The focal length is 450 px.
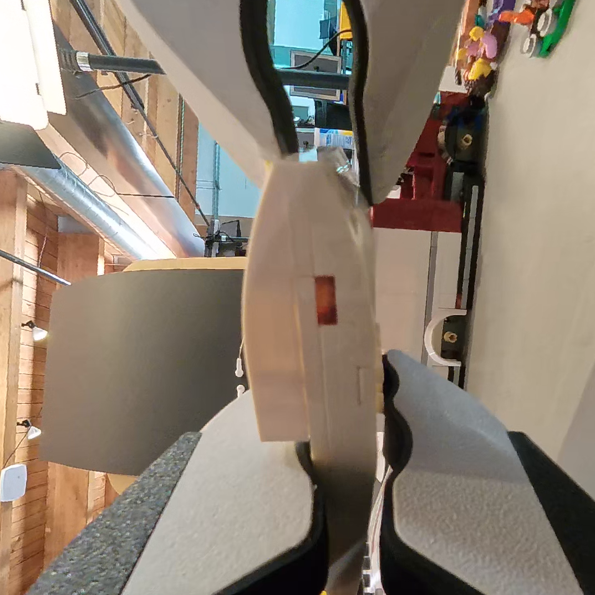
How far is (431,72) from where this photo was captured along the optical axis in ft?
0.319

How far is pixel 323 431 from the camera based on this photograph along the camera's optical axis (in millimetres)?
79

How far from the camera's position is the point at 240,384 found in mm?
603

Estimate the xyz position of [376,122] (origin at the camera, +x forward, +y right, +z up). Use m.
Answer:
(0.099, 0.017, 0.034)

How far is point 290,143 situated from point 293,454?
64mm

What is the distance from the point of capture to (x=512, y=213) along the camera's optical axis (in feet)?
0.664

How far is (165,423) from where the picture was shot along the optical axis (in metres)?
0.620

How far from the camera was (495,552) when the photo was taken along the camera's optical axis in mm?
59

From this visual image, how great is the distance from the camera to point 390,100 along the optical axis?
97 millimetres

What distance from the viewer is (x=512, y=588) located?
0.176 feet

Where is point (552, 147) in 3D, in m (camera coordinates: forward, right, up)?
(0.173, 0.097, 0.055)

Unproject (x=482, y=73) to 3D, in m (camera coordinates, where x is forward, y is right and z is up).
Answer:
(0.241, 0.094, 0.108)

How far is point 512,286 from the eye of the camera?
193 millimetres
